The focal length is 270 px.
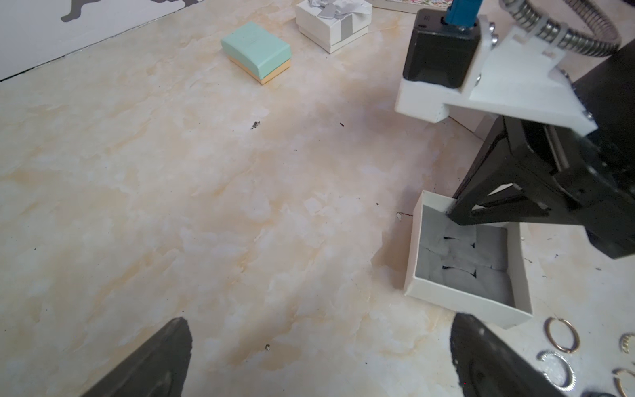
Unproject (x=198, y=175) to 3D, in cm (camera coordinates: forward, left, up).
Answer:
(27.4, 12.0, 2.2)

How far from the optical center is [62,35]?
0.387 m

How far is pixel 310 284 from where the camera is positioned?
0.725 ft

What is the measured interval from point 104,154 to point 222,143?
128 mm

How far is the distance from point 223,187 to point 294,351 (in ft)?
0.493

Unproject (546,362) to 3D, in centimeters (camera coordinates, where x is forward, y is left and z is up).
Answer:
(19.1, -15.5, -10.4)

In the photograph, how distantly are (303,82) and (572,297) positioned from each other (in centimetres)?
32.1

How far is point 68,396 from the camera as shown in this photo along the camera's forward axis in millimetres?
194

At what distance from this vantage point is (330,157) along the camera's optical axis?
278 mm

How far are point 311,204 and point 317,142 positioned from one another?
0.232 feet

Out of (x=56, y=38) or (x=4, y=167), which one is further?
(x=56, y=38)

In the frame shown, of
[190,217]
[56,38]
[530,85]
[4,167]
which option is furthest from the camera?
[56,38]

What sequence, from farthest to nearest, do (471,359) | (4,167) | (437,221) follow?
(4,167) → (437,221) → (471,359)

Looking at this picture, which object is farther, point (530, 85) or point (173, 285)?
point (173, 285)

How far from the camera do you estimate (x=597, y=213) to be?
0.131 m

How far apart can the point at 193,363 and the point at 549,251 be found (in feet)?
0.942

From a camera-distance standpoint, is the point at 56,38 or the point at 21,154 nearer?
the point at 21,154

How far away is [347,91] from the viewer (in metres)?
0.323

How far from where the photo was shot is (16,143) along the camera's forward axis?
30.4cm

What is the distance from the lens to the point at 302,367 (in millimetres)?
196

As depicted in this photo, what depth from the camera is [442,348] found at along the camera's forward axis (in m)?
0.198

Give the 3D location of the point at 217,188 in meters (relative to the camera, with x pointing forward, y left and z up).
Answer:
(0.266, 0.097, 0.010)

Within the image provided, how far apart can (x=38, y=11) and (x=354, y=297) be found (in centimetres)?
53.8
